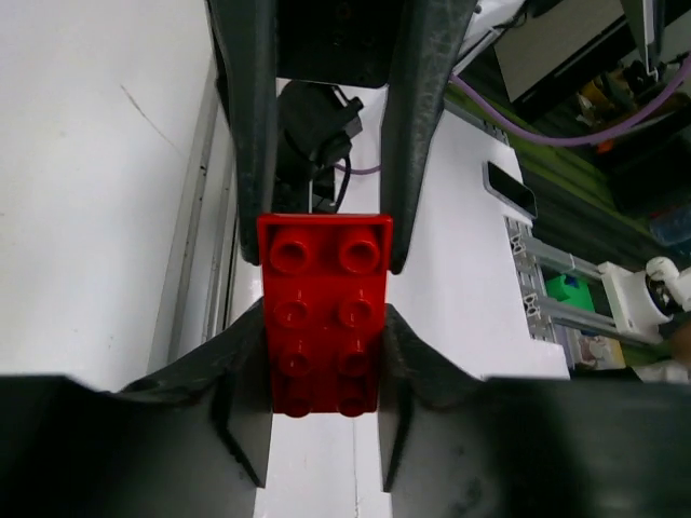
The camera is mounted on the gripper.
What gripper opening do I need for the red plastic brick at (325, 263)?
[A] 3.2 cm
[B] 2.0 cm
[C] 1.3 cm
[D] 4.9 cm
A
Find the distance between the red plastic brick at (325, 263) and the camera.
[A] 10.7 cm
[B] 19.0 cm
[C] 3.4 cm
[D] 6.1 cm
A
